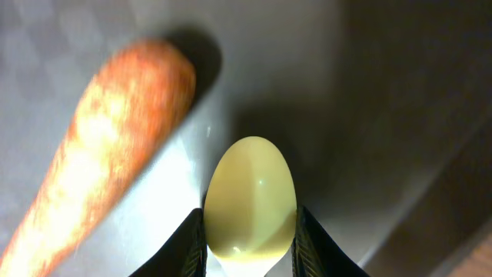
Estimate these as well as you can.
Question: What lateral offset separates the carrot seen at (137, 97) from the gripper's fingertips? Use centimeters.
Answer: Left 2.7 centimetres

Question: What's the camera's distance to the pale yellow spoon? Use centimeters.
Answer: 8.6 centimetres

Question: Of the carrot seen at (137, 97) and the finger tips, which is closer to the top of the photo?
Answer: The carrot seen at (137, 97)

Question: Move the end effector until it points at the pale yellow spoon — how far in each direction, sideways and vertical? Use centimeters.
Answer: Right 0.2 centimetres, up 1.5 centimetres

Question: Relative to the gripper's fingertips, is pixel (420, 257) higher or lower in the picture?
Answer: Lower

